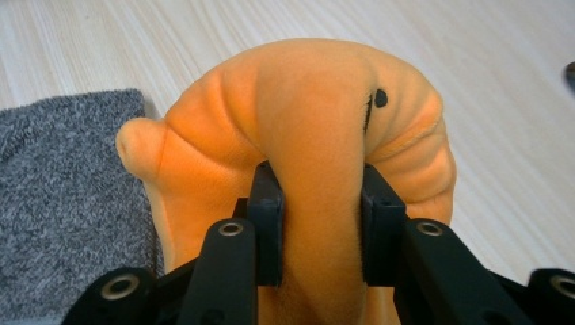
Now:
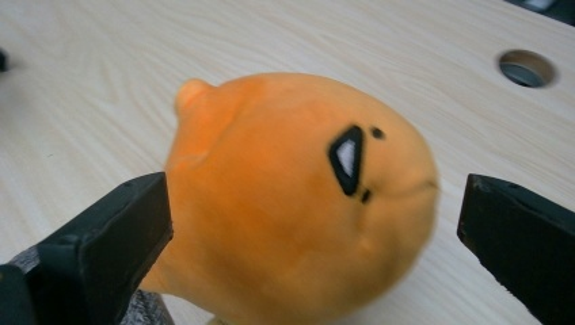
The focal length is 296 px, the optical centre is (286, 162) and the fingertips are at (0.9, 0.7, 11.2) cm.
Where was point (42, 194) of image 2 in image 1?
[72, 52]
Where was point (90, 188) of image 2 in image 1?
[120, 63]
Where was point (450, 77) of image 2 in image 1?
[511, 70]
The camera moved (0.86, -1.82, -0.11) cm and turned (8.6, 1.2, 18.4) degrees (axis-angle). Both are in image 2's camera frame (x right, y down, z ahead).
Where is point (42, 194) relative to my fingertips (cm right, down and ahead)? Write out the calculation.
Same point in image 1: (72, 52)
Lens distortion: small
Without the rotation = (72, 52) rotated by (-8.6, -1.2, -18.4) degrees = (52, 170)
Parallax in y = 170 - 194 = -24 px
Pixels from centre = 170 - 162 = 8 px
Depth = (focal length * move down - pixels from centre * move ahead) / parallax = (296 * (-1.82) - 8 * (-0.11)) / (-24) = (-538.72 - (-0.88)) / (-24) = -537.84 / (-24) = 22.4 cm
Right of the camera: about -18.7 cm
Down from the camera: about 2.5 cm
From the fingertips = (right, down, depth) - fingertips = (-18.7, 2.5, 22.4) - (0.9, 0.7, 11.2) = (-19.6, 1.8, 11.2) cm
Would closing now pinch that exact spot? no
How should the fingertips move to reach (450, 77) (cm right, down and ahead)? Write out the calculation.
Same point in image 1: (511, 70)
Lens distortion: small, but the shift is too small to rely on once the turn is undone
Depth: about 26.7 cm
Right of the camera = (x - centre x) * depth / focal length = (450 - 286) * 26.7 / 296 = 14.8 cm
Down from the camera = (y - centre y) * depth / focal length = (77 - 162) * 26.7 / 296 = -7.7 cm
From the fingertips = (right, down, depth) - fingertips = (14.8, -7.7, 26.7) - (0.9, 0.7, 11.2) = (13.9, -8.4, 15.5) cm
Would closing now pinch that exact spot? no
